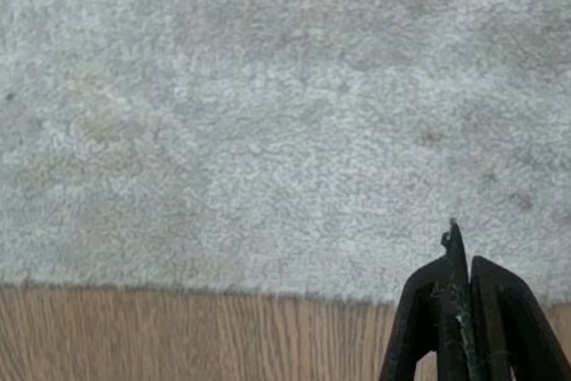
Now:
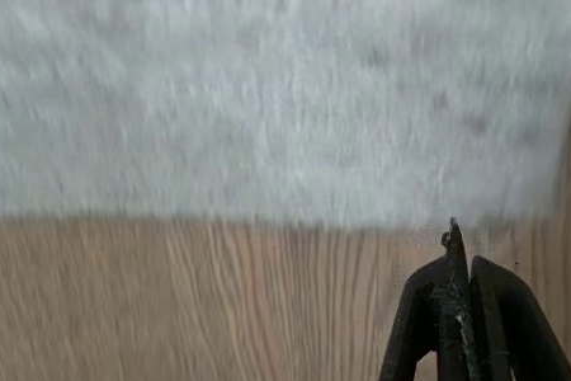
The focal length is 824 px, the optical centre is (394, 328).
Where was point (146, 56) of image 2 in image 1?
[216, 131]
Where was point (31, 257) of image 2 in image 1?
[86, 328]
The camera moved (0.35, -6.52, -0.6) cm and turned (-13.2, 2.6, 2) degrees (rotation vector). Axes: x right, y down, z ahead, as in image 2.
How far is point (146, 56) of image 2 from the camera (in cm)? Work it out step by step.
Match in image 1: (216, 131)
Lens distortion: small
Corrected for the turn = (216, 131) rotated by (13.2, -2.6, -2) degrees = (148, -81)
Disparity in y = -81 − 56 = -137 px
Pixels from centre = -81 − 328 = -409 px
Depth = (focal length × move down − pixels from centre × move ahead) / disparity = (824 × (-6.52) − (-409) × (-0.6)) / (-137) = (-5372.48 − 245.4) / (-137) = -5617.88 / (-137) = 41.0 cm
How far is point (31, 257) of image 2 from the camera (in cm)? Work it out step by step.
Match in image 1: (86, 328)
Lens distortion: small
Corrected for the turn = (86, 328) rotated by (13.2, -2.6, -2) degrees = (31, 145)
Disparity in y = 145 − 257 = -112 px
Pixels from centre = 145 − 328 = -183 px
Depth = (focal length × move down − pixels from centre × move ahead) / disparity = (824 × (-6.52) − (-183) × (-0.6)) / (-112) = (-5372.48 − 109.8) / (-112) = -5482.28 / (-112) = 48.9 cm
